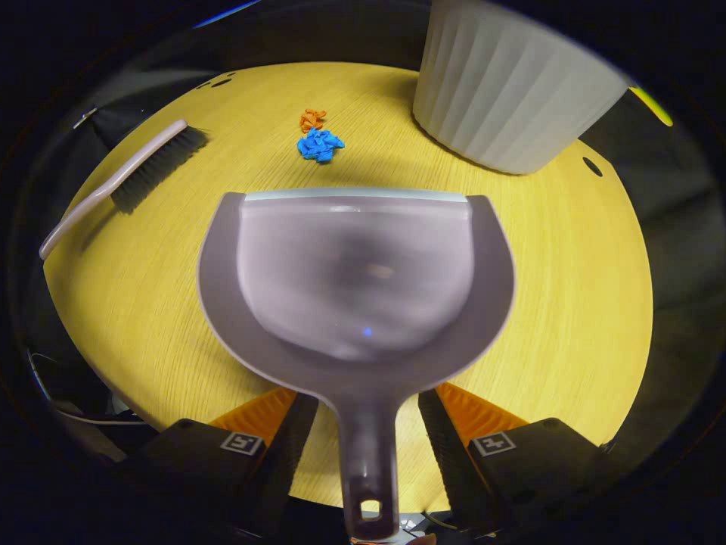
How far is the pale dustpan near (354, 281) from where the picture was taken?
Roughly 157mm
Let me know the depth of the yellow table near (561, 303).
Roughly 158mm
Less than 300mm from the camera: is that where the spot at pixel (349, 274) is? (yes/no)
Yes
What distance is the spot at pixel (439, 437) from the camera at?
Roughly 85mm
